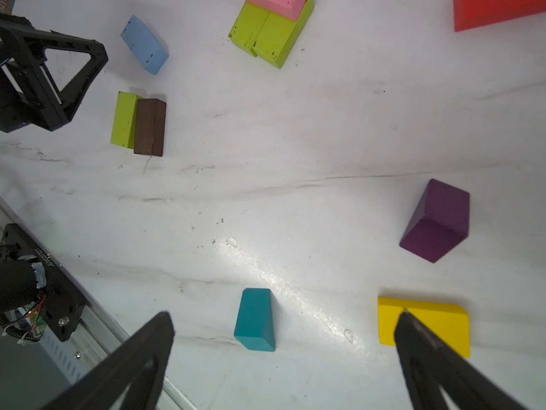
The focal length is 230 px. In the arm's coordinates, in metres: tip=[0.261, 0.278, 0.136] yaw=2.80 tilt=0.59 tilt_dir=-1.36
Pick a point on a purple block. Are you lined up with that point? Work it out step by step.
Purple block: at (439, 225)
Going straight down, the gripper lands at: (324, 255)
Error right in the picture ≈ 0.084 m
Error up in the picture ≈ 0.031 m
Picture right, in the arm's axes = (cos(yaw), sin(yaw)) = (cos(2.80), sin(2.80)) = (-0.942, 0.335)
Picture up, in the arm's axes = (-sin(yaw), cos(yaw)) = (-0.335, -0.942)
Move = error right * picture right + error up * picture up = 0.084 * (-0.942, 0.335) + 0.031 * (-0.335, -0.942) = (-0.090, -0.001) m
Goal = tip + move = (0.261, 0.278) + (-0.090, -0.001) = (0.171, 0.277) m
Length of the move = sqrt((-0.090)^2 + (-0.001)^2) = 0.090 m
Lined up (within 0.02 m)? 0.090 >= 0.02, so no
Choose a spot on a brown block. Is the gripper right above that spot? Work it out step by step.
Brown block: at (150, 107)
Going straight down, the gripper lands at: (324, 255)
Error right in the picture ≈ -0.192 m
Error up in the picture ≈ 0.147 m
Picture right, in the arm's axes = (cos(yaw), sin(yaw)) = (cos(2.80), sin(2.80)) = (-0.942, 0.335)
Picture up, in the arm's axes = (-sin(yaw), cos(yaw)) = (-0.335, -0.942)
Move = error right * picture right + error up * picture up = -0.192 * (-0.942, 0.335) + 0.147 * (-0.335, -0.942) = (0.132, -0.203) m
Goal = tip + move = (0.261, 0.278) + (0.132, -0.203) = (0.393, 0.075) m
Length of the move = sqrt(0.132^2 + (-0.203)^2) = 0.242 m
Lined up (within 0.02 m)? 0.242 >= 0.02, so no
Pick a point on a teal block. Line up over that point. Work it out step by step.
Teal block: at (255, 328)
Going straight down, the gripper lands at: (324, 255)
Error right in the picture ≈ -0.060 m
Error up in the picture ≈ -0.061 m
Picture right, in the arm's axes = (cos(yaw), sin(yaw)) = (cos(2.80), sin(2.80)) = (-0.942, 0.335)
Picture up, in the arm's axes = (-sin(yaw), cos(yaw)) = (-0.335, -0.942)
Move = error right * picture right + error up * picture up = -0.060 * (-0.942, 0.335) + (-0.061) * (-0.335, -0.942) = (0.077, 0.037) m
Goal = tip + move = (0.261, 0.278) + (0.077, 0.037) = (0.338, 0.315) m
Length of the move = sqrt(0.077^2 + 0.037^2) = 0.085 m
Already lined up (within 0.02 m)? 0.085 >= 0.02, so no
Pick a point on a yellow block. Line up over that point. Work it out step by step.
Yellow block: at (446, 319)
Going straight down, the gripper lands at: (324, 255)
Error right in the picture ≈ 0.091 m
Error up in the picture ≈ -0.035 m
Picture right, in the arm's axes = (cos(yaw), sin(yaw)) = (cos(2.80), sin(2.80)) = (-0.942, 0.335)
Picture up, in the arm's axes = (-sin(yaw), cos(yaw)) = (-0.335, -0.942)
Move = error right * picture right + error up * picture up = 0.091 * (-0.942, 0.335) + (-0.035) * (-0.335, -0.942) = (-0.074, 0.063) m
Goal = tip + move = (0.261, 0.278) + (-0.074, 0.063) = (0.187, 0.341) m
Length of the move = sqrt((-0.074)^2 + 0.063^2) = 0.097 m
Already lined up (within 0.02 m)? 0.097 >= 0.02, so no
